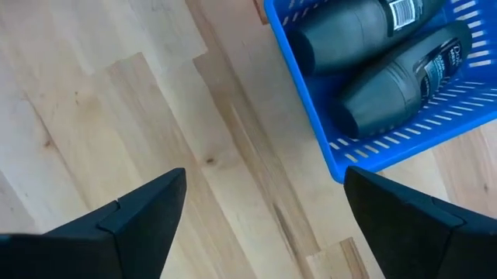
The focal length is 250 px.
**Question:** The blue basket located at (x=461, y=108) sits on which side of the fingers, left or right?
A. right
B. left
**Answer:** A

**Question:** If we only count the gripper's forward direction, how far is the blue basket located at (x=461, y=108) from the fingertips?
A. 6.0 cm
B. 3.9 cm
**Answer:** A

